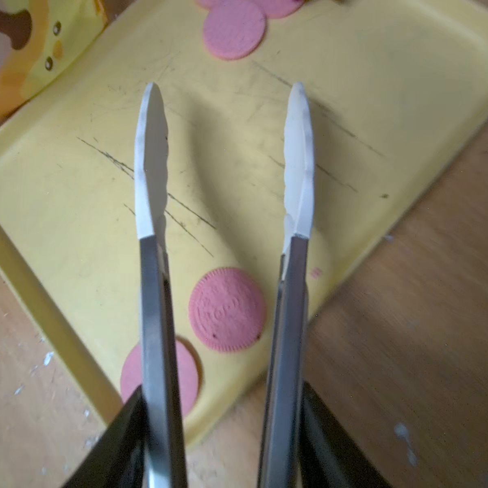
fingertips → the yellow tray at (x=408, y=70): 8.0 in.
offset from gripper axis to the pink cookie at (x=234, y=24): Right by 0.4 in, up by 5.1 in.
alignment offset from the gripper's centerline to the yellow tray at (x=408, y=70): Right by 4.6 in, up by 4.0 in.
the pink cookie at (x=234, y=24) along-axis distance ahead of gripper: 6.7 in.
